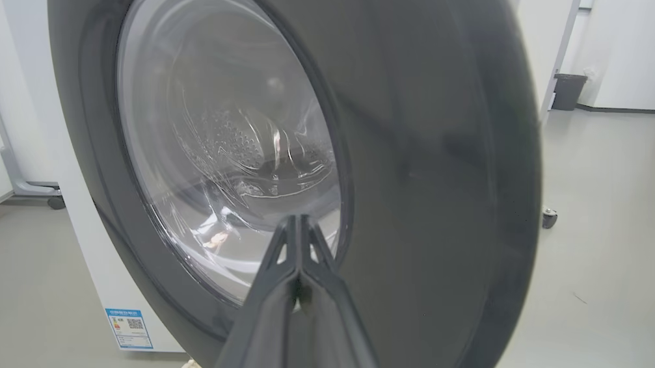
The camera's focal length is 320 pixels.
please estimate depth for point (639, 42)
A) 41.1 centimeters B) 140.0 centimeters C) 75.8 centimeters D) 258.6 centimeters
D
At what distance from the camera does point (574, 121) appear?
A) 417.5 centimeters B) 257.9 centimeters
B
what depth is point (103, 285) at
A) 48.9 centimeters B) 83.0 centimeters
A
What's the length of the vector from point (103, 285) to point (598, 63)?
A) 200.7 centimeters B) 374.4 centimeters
B
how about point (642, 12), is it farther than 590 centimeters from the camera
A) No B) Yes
A
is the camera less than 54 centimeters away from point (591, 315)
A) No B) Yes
A
